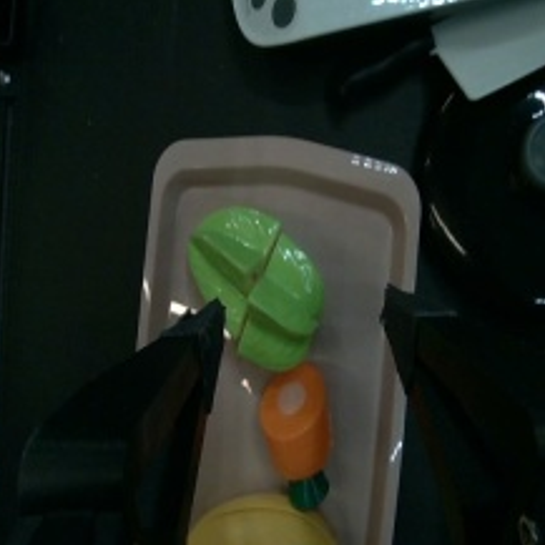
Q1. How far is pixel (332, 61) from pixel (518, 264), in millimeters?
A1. That's roughly 124 mm.

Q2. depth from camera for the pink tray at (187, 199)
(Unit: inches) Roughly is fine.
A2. About 9 in.

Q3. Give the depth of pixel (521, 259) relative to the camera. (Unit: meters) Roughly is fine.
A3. Roughly 0.18 m from the viewpoint.

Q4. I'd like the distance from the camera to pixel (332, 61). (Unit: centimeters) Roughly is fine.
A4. Maybe 22 cm.

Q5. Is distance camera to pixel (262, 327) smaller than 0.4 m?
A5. Yes

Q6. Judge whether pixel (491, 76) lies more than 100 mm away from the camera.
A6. Yes

